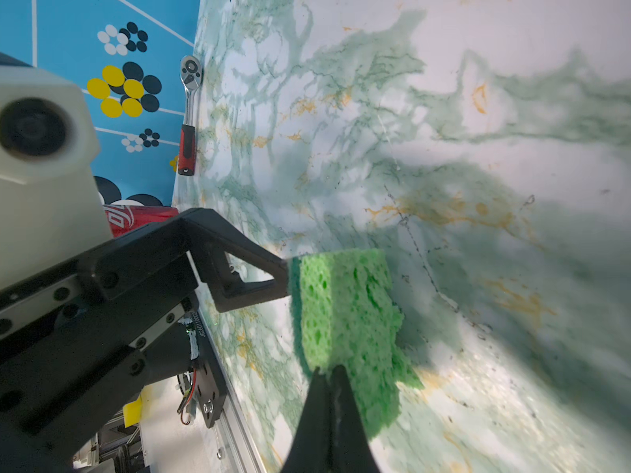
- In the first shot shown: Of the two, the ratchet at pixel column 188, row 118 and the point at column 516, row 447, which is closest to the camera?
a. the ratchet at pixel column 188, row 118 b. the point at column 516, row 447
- b
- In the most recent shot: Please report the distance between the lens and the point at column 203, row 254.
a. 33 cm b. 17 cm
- b
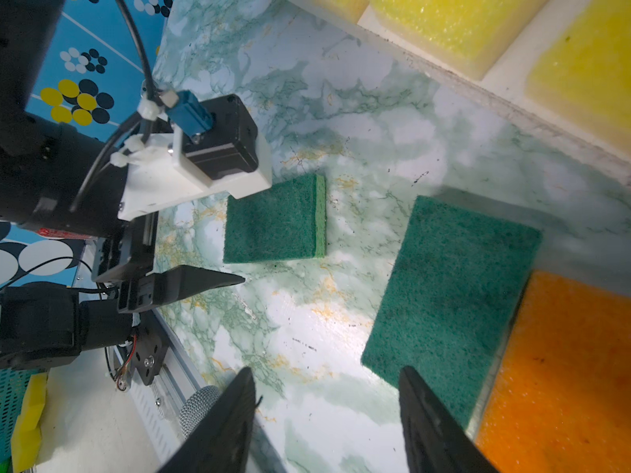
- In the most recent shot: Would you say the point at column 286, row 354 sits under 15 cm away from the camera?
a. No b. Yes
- a
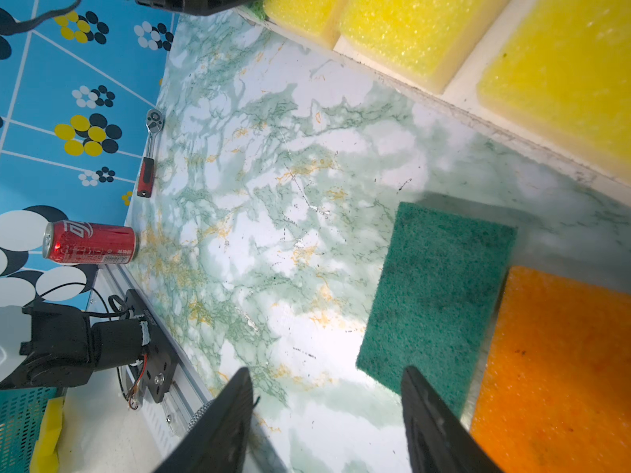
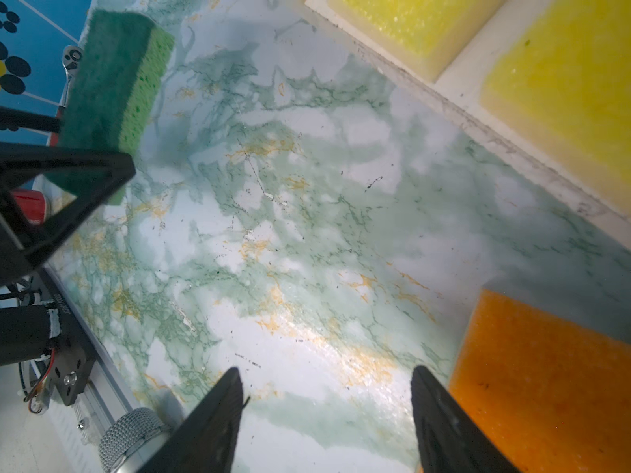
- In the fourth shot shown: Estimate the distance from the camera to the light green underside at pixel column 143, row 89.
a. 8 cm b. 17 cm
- b
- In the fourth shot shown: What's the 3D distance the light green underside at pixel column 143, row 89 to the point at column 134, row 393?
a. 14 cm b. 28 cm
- b
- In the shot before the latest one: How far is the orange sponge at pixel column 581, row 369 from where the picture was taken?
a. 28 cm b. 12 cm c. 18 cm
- b
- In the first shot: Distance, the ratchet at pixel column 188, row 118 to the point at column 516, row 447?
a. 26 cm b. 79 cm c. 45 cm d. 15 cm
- c
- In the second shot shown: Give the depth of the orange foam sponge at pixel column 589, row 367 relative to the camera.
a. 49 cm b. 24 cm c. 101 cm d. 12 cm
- d
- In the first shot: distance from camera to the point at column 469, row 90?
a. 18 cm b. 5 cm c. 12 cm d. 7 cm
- c
